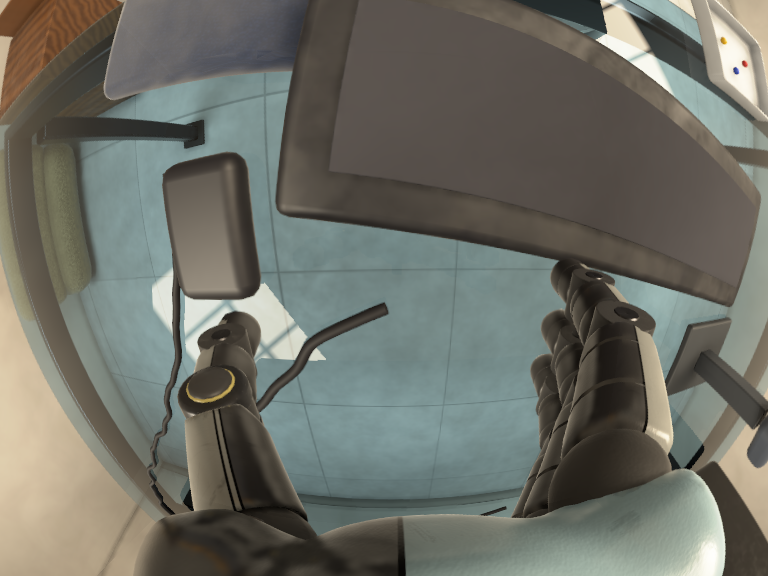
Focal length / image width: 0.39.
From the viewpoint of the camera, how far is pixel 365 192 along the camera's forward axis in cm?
15.0

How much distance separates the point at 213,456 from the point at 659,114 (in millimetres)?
300

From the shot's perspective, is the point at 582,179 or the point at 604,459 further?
the point at 582,179

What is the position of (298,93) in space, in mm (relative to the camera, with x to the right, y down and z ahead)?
(-44, -100, 129)

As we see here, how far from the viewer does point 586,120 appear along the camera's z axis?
0.429 ft

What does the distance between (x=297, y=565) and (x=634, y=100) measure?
0.25 m

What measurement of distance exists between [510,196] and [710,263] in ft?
0.82

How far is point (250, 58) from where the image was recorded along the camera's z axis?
141mm

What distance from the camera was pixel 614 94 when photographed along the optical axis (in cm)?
12.2

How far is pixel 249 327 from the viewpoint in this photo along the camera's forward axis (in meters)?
0.15

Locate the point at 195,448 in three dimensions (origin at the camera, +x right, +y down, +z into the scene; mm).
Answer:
(-55, 47, 67)

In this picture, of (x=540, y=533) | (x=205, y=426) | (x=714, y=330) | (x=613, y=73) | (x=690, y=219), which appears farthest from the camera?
(x=714, y=330)

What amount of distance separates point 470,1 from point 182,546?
225mm

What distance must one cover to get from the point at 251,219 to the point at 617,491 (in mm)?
224

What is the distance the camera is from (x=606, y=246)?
16.4 centimetres

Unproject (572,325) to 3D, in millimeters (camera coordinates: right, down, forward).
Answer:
(96, 19, 132)

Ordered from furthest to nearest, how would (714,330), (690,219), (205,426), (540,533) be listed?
(714,330) > (690,219) > (205,426) > (540,533)

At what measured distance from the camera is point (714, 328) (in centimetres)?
22.1

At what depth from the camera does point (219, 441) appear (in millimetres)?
69

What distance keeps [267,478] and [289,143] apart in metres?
0.15

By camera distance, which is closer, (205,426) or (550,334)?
(205,426)

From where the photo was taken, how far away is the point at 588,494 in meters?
0.03

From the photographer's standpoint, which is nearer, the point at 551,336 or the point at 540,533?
the point at 540,533
